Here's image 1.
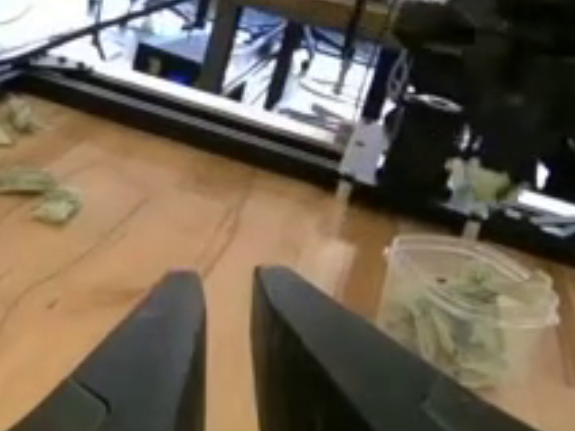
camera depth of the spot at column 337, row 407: 75 mm
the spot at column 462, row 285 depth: 541 mm
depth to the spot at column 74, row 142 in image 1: 706 mm
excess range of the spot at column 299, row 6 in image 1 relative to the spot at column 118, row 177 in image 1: 1190 mm
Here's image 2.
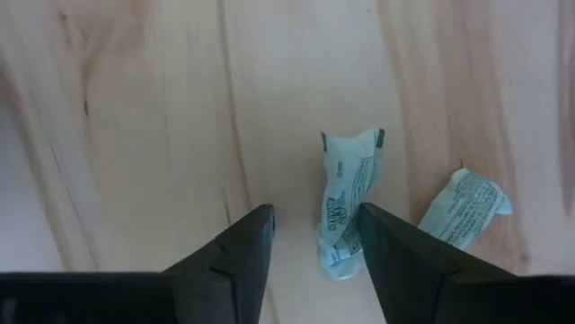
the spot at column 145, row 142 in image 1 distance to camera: 755 mm
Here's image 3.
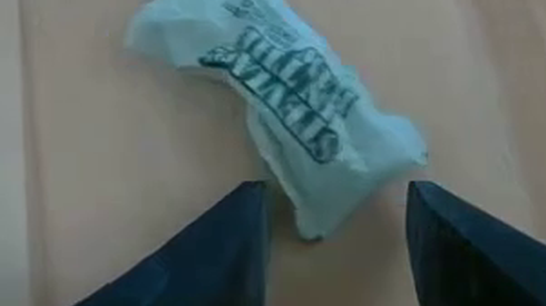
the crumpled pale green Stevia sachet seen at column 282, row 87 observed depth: 99 mm
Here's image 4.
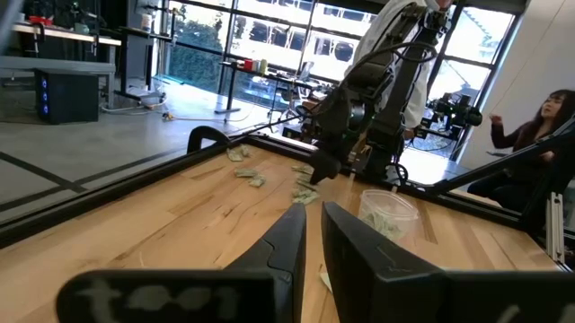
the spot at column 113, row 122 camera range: 3390 mm
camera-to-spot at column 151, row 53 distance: 3946 mm
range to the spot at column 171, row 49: 4260 mm
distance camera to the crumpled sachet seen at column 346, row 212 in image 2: 103 mm
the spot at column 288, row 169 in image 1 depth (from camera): 779 mm
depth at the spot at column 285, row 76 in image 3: 100 mm
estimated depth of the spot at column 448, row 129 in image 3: 109 mm
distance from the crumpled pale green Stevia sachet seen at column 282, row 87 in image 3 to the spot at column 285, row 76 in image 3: 2 mm
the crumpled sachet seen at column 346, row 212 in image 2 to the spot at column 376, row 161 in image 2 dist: 21 mm
